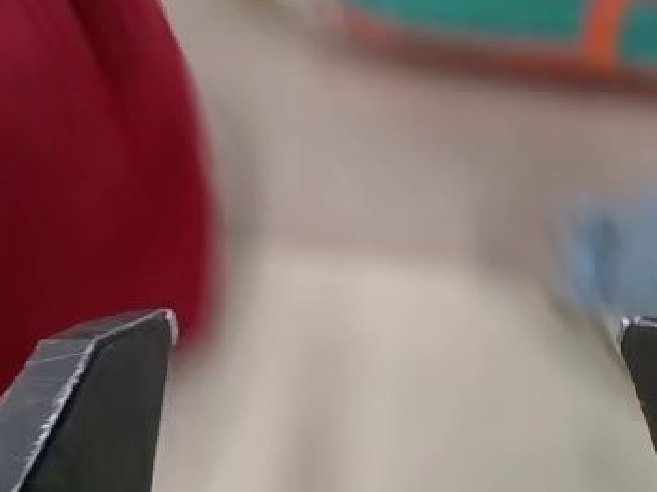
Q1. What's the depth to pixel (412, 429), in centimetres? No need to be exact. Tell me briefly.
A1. Seen from the camera, pixel (412, 429) lies at a depth of 18 centimeters.

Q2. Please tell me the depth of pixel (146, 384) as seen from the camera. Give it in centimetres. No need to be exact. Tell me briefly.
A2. The range from the camera to pixel (146, 384) is 9 centimeters.

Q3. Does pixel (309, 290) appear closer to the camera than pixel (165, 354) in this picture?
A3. no

